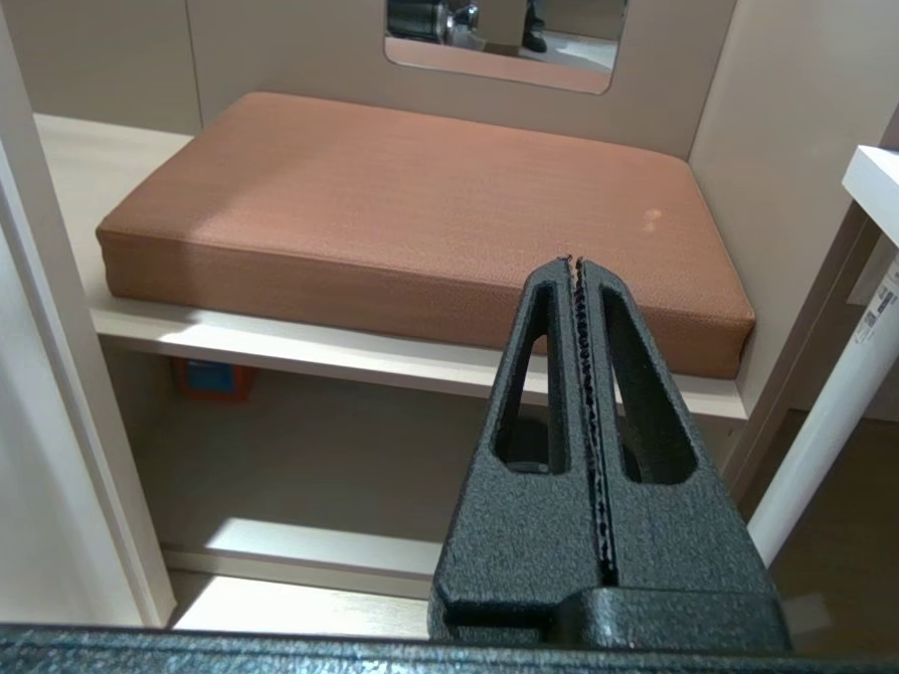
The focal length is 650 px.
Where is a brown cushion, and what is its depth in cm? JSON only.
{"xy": [427, 190], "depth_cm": 78.6}
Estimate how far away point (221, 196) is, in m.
0.703
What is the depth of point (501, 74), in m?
0.979
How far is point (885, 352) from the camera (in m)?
0.529
